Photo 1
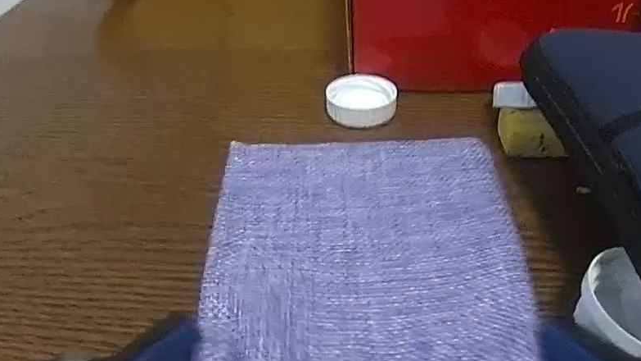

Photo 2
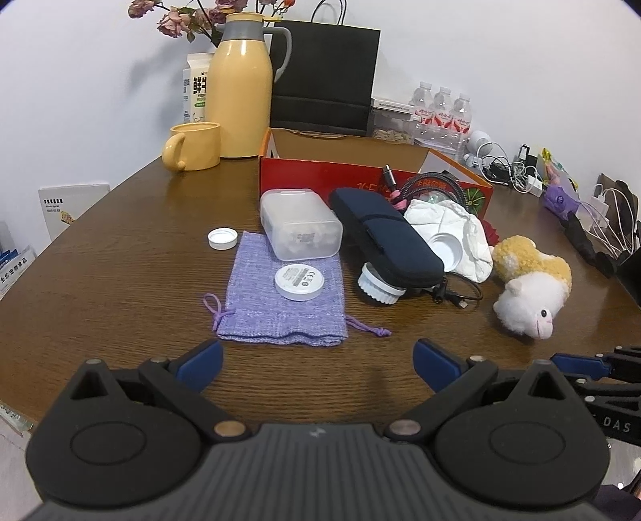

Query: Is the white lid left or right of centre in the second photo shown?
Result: left
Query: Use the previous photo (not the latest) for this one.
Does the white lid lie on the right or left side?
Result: right
